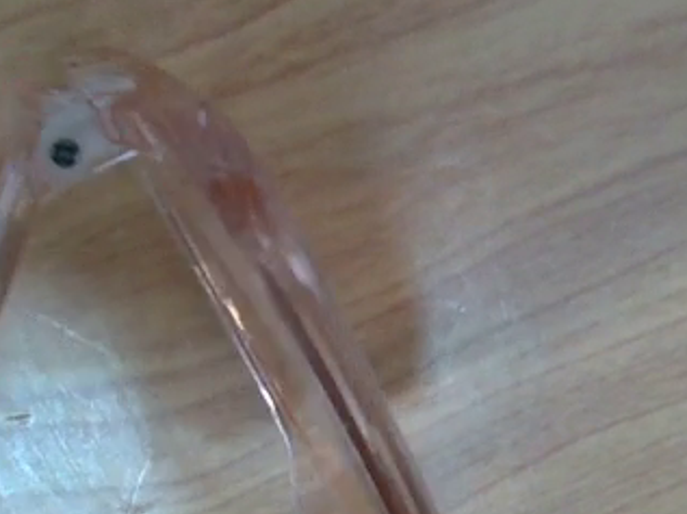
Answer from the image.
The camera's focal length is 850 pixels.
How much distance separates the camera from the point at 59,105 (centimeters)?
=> 8.8
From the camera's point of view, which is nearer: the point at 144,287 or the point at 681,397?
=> point at 144,287
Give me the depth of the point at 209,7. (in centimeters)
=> 8.7
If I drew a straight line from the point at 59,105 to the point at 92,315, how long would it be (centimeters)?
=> 2.4
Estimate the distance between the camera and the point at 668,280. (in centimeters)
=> 11.0
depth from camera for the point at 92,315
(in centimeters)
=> 9.8
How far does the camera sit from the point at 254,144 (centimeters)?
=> 9.3
